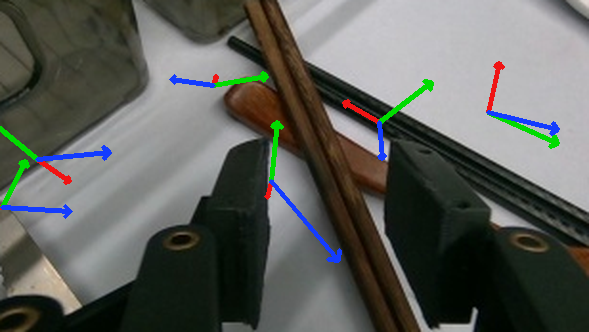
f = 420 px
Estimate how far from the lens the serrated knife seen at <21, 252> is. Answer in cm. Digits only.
11.7
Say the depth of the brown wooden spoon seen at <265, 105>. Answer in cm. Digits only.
14.8
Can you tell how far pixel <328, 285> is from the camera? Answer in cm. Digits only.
12.9
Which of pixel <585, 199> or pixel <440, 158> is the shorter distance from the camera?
pixel <440, 158>
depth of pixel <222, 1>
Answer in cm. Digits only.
15.2
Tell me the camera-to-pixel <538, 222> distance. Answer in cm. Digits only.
14.5
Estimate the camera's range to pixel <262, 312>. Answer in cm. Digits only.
12.3
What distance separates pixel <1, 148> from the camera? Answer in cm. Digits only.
11.5
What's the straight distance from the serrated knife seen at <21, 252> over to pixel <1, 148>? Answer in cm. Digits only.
3.0
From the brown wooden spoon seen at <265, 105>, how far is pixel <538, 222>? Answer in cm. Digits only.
10.4
